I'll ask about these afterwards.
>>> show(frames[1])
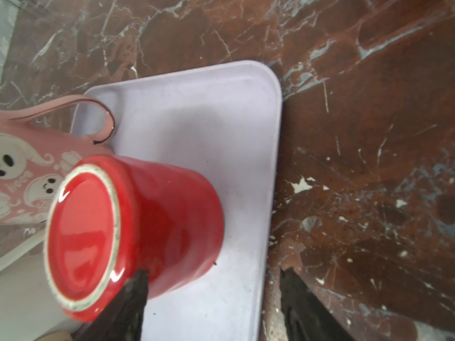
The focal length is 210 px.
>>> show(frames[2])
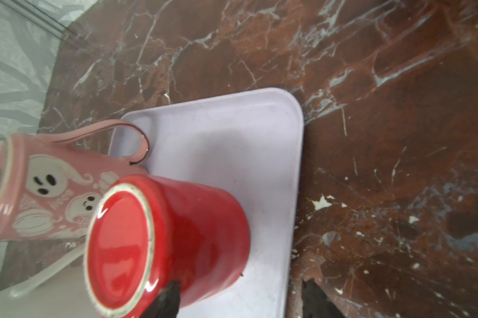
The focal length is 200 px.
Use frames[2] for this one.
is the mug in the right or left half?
Left
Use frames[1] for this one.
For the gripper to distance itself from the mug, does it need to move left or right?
Right
